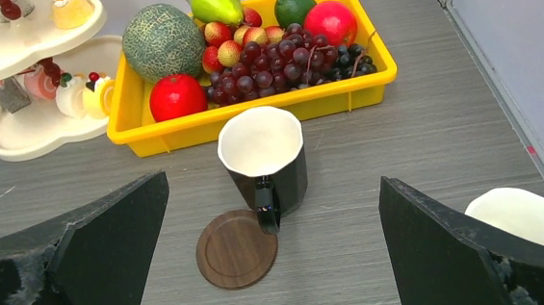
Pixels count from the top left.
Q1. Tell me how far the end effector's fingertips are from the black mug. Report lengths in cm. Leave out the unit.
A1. 23.9

